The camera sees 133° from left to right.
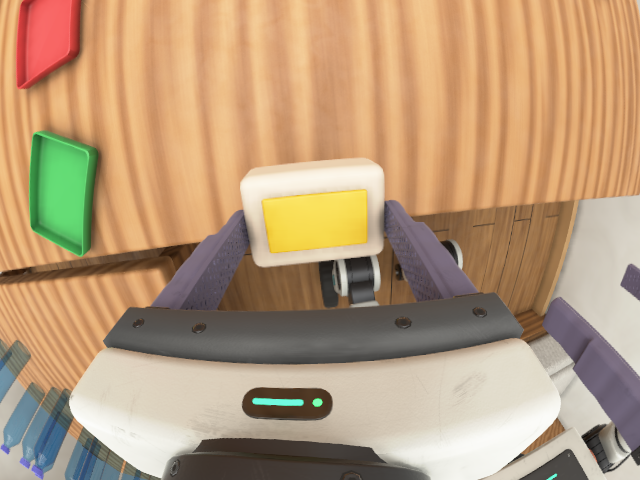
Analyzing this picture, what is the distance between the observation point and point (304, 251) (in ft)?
0.65

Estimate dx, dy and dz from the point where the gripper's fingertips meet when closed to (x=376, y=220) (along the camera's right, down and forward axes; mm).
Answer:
(42, 2, -16)

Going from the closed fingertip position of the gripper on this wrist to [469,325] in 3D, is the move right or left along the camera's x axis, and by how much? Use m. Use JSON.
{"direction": "right", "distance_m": 0.044}

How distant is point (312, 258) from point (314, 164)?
68 mm

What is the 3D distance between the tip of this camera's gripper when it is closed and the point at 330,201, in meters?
0.03

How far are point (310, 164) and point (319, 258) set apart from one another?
0.07 m

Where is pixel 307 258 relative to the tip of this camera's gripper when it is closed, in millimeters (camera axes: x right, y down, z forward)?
(-6, 29, -8)

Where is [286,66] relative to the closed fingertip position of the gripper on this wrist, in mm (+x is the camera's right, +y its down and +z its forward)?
(-34, -171, 49)

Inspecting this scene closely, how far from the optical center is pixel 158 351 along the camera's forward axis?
0.07m

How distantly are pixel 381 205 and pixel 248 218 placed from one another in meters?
0.09

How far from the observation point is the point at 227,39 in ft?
0.77

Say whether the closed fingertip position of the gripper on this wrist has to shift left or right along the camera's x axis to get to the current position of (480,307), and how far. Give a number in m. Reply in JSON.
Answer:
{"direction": "right", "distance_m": 0.051}

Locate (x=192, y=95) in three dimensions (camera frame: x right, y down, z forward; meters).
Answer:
(-0.143, -0.162, 0.258)

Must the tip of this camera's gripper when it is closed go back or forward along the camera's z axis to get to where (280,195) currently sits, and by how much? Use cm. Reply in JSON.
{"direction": "back", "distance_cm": 3.0}

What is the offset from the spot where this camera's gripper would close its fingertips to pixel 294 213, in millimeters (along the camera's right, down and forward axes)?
(-14, -2, -28)

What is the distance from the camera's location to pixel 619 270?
0.82 m

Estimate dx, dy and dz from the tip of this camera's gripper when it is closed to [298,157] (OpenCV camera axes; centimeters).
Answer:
(-2.2, -7.7, 9.3)

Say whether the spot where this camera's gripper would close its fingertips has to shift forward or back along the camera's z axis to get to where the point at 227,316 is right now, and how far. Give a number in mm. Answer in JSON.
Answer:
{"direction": "back", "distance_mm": 130}

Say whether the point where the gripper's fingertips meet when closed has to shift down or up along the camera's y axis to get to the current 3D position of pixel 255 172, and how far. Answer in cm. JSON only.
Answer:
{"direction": "up", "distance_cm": 3.1}

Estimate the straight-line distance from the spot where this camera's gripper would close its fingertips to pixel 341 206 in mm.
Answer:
32
